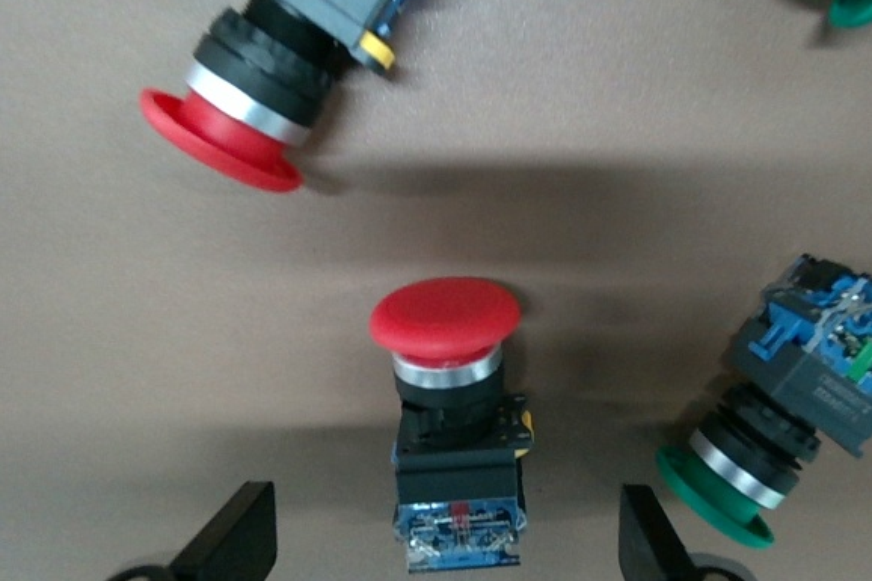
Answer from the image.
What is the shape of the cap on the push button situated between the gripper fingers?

Round, like a mushroom head.

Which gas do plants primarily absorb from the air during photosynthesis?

Carbon dioxide.

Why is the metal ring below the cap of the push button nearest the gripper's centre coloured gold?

It is silver, not gold.

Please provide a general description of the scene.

Several push-button switches with coloured caps and dark bodies lie scattered on a plain brownish-grey surface. Two black gripper fingers enter from the bottom edge, and soft shadows fall across the surface.

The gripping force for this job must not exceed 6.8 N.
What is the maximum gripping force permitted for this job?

The maximum permitted gripping force is 6.8 N.

